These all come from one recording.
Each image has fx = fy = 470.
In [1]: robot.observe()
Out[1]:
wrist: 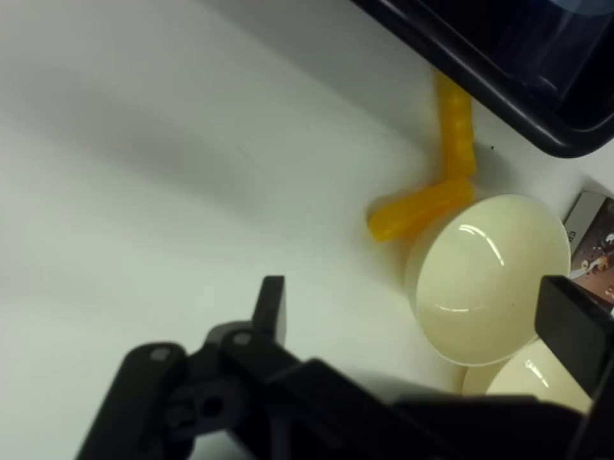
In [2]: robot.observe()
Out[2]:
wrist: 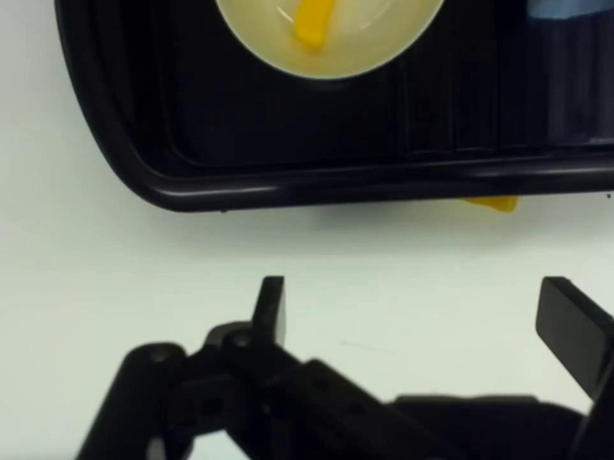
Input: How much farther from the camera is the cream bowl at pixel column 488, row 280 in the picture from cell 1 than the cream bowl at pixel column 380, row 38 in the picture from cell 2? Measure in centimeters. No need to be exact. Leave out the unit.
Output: 7
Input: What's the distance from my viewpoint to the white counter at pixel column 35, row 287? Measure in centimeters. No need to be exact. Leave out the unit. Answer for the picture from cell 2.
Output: 24
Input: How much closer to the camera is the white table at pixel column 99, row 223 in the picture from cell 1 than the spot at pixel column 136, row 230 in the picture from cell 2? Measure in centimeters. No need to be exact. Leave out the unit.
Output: 3
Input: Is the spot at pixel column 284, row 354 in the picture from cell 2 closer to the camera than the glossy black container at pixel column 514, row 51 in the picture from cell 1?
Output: Yes
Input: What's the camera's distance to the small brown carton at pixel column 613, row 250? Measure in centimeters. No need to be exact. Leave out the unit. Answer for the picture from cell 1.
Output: 25
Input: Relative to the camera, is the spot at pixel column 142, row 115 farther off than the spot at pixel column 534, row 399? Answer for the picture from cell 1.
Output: Yes
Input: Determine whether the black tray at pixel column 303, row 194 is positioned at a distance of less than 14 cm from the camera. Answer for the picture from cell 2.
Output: No
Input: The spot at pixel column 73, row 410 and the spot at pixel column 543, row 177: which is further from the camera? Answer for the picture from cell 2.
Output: spot at pixel column 73, row 410
